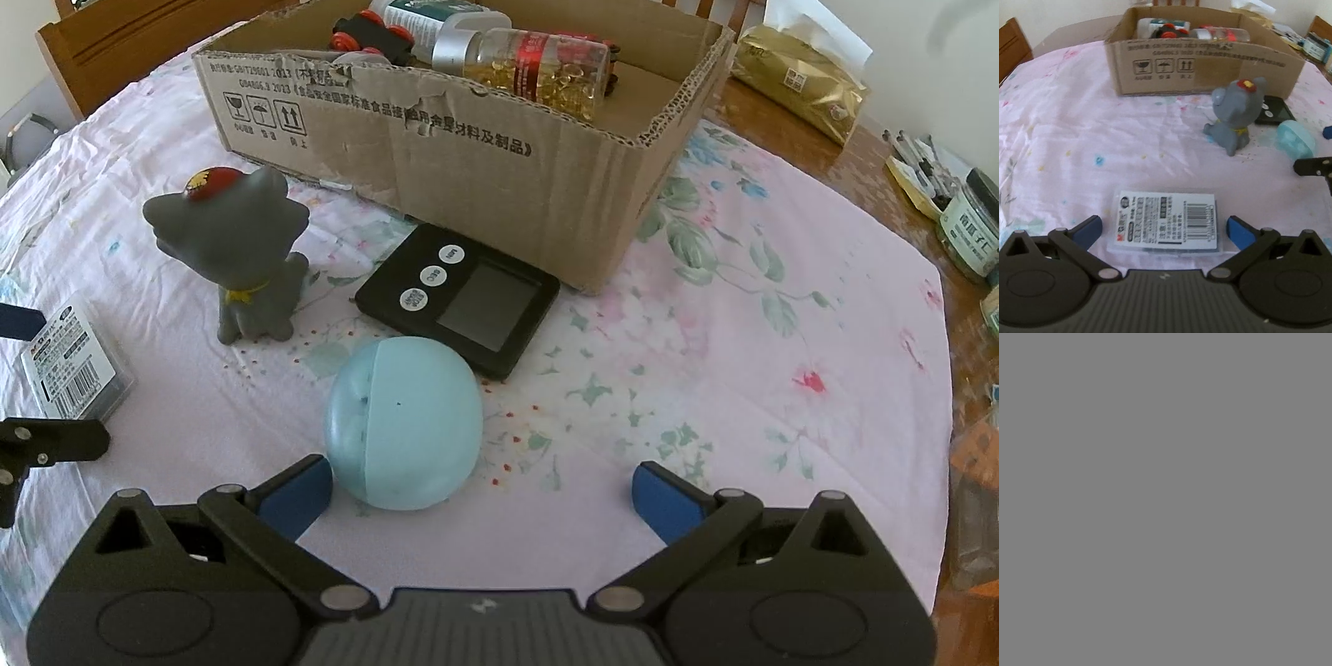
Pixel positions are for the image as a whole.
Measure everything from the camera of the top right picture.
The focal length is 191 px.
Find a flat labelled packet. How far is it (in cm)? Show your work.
Pixel: (1163, 223)
Opposite edges: (1116, 219), (1216, 223)
Apparent size = √((1216 − 1116)² + (223 − 219)²) = 100 px
Physical size ≈ 7.9 cm
Depth = focal length × physical size ÷ apparent size = 191 × 7.9 ÷ 100 = 15.1 cm
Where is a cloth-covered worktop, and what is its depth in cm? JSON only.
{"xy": [1064, 143], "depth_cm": 18.8}
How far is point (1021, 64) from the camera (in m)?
0.32
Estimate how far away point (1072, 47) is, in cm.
31.9
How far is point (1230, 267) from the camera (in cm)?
6.2
